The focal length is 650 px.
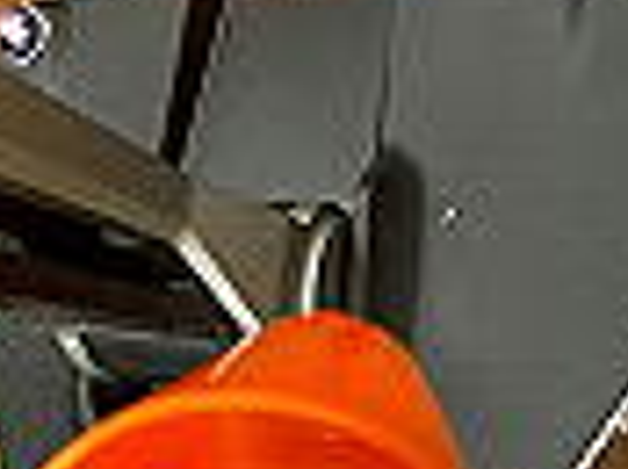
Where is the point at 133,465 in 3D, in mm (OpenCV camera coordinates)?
(-37, 48, 138)

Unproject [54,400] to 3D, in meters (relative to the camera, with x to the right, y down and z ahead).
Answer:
(-0.207, 0.133, 0.536)

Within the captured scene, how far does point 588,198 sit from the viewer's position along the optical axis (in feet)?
1.320

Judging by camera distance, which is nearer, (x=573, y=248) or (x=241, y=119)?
(x=573, y=248)

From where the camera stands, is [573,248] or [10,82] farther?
[573,248]

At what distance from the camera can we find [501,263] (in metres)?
0.410

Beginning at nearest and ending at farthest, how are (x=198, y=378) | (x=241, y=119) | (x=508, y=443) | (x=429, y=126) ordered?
(x=198, y=378), (x=508, y=443), (x=429, y=126), (x=241, y=119)

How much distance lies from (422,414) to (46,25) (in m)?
0.613

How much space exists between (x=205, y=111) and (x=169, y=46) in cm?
6.4

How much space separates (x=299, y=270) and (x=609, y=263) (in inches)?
7.40

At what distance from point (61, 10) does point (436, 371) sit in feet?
1.642

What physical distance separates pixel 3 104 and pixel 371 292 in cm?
26.6

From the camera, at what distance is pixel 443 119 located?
17.76 inches

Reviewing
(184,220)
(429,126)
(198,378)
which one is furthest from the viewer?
(429,126)

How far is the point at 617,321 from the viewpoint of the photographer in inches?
14.81

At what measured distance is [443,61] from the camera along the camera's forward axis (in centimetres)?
46.4

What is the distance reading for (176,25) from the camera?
0.585 m

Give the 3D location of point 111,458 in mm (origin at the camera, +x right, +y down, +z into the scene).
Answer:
(-39, 44, 130)

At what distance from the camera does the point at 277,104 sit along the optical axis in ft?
1.836

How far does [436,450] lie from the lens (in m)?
0.124

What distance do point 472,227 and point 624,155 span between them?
0.105 meters

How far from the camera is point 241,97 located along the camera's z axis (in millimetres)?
579
